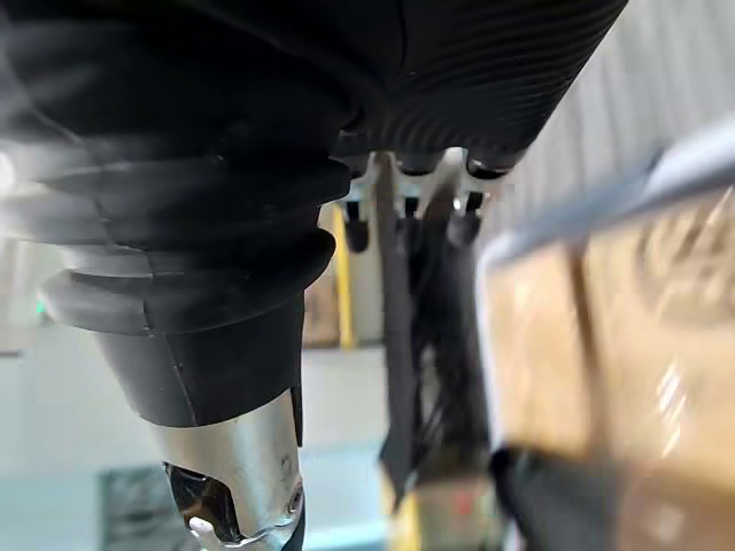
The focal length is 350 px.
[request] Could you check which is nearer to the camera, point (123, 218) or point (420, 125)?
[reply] point (123, 218)
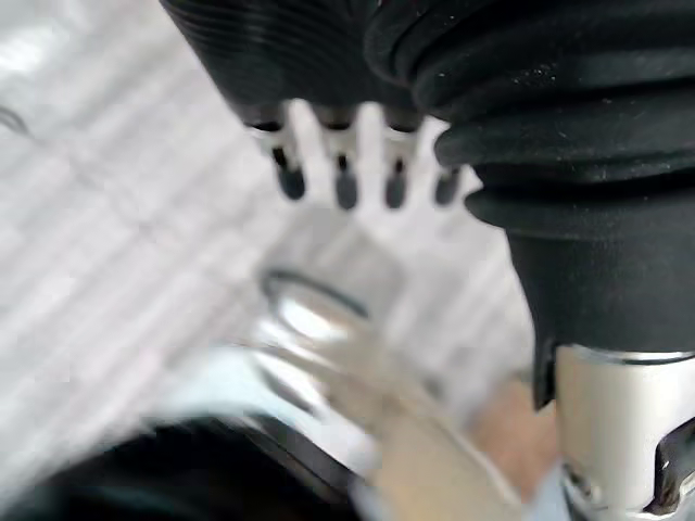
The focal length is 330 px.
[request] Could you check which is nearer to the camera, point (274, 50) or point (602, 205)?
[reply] point (602, 205)
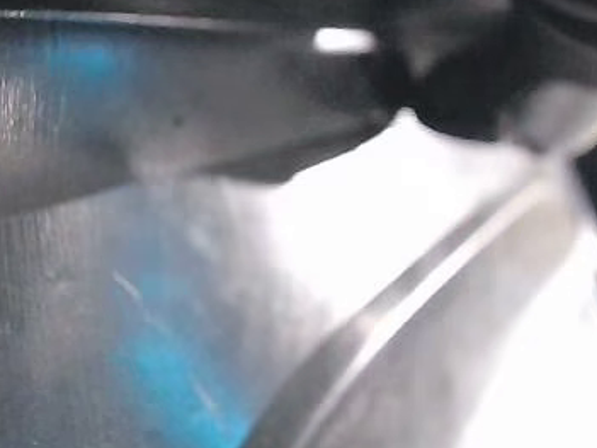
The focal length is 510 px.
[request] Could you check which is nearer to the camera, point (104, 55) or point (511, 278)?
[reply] point (104, 55)
